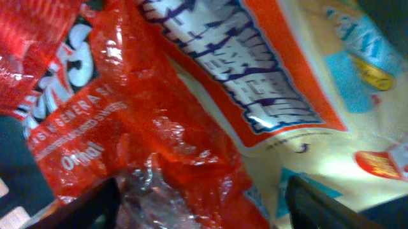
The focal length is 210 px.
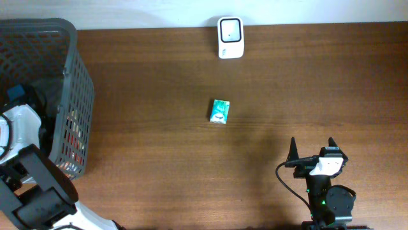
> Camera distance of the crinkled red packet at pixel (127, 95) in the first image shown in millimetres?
75
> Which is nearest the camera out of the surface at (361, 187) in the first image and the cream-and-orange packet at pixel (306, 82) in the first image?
cream-and-orange packet at pixel (306, 82) in the first image
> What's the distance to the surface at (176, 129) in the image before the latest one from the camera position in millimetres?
78
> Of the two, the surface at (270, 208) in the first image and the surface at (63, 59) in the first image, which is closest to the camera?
surface at (63, 59) in the first image
